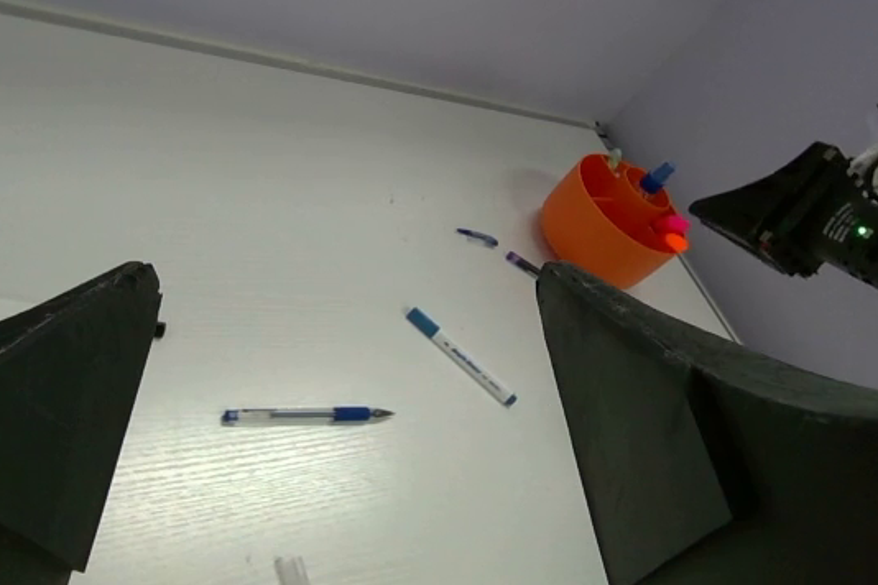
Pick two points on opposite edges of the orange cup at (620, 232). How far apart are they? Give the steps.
Actual size: about 13.8 cm
Opposite edges: (565, 177), (655, 268)
Size in the image = sqrt((655 - 565)^2 + (268 - 177)^2) = 128 px
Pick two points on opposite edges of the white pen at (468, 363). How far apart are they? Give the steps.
Actual size: about 12.2 cm
Opposite edges: (410, 311), (512, 403)
Size in the image = sqrt((512 - 410)^2 + (403 - 311)^2) = 137 px
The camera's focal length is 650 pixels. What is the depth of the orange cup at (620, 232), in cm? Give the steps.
Depth = focal length * actual size / size in the image = 650 * 13.8 / 128 = 70.1 cm
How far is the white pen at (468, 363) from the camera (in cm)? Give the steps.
Depth = focal length * actual size / size in the image = 650 * 12.2 / 137 = 57.9 cm
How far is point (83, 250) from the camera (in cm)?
48.2
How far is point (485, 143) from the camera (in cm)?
84.6
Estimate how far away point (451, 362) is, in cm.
57.3
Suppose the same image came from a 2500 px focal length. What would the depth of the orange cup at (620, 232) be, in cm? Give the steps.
Depth = focal length * actual size / size in the image = 2500 * 13.8 / 128 = 269.5 cm
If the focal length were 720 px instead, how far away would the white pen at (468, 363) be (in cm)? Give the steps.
Depth = focal length * actual size / size in the image = 720 * 12.2 / 137 = 64.1 cm
